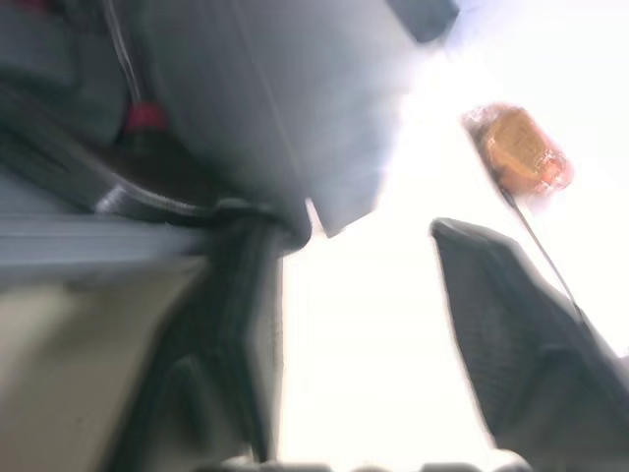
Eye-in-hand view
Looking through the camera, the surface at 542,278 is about 6.9cm away.
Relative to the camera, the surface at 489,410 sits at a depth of 7.0cm.
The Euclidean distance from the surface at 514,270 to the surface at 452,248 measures 1.6cm.
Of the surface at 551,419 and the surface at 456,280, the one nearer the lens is the surface at 551,419.
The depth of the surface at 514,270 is 6.8cm.
